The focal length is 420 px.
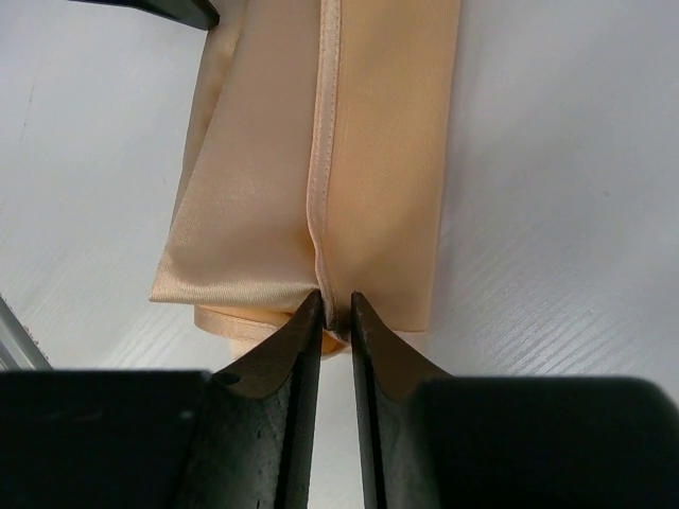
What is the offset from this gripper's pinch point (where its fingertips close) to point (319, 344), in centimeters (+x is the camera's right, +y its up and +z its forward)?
(-0.4, -1.1, -1.7)

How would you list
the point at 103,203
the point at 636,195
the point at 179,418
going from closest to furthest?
the point at 179,418
the point at 636,195
the point at 103,203

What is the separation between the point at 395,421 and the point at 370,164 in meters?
0.117

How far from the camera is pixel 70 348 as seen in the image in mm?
224

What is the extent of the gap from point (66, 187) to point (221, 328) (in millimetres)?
126

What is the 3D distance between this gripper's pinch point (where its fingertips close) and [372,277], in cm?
1.8

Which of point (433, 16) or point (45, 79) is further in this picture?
point (45, 79)

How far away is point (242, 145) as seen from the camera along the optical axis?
0.156 meters

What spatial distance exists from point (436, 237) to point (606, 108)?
0.235ft

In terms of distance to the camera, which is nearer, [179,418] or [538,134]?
[179,418]

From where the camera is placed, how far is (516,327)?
0.154m

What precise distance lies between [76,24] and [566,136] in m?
0.232

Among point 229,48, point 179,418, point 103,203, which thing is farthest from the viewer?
point 103,203

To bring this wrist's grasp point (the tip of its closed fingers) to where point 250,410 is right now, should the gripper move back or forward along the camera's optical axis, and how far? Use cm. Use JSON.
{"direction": "back", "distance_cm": 10.6}

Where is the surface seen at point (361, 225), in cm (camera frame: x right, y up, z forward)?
(0.7, 1.0, 15.2)

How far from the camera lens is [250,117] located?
6.15 inches

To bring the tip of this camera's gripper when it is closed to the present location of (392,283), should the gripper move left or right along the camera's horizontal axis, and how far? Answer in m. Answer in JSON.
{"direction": "right", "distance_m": 0.022}

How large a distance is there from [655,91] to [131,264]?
22.8 cm

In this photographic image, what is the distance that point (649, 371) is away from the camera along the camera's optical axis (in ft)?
0.467

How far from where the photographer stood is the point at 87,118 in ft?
0.683

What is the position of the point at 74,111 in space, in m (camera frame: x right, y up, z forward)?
(-0.136, 0.073, 0.210)

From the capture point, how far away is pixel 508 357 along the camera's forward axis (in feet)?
0.512

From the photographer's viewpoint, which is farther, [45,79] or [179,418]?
[45,79]

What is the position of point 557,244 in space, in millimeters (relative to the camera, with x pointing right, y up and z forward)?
(78, 3, 148)

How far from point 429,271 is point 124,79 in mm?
171

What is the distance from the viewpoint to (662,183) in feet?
0.450

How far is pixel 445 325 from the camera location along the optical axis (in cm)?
16.2
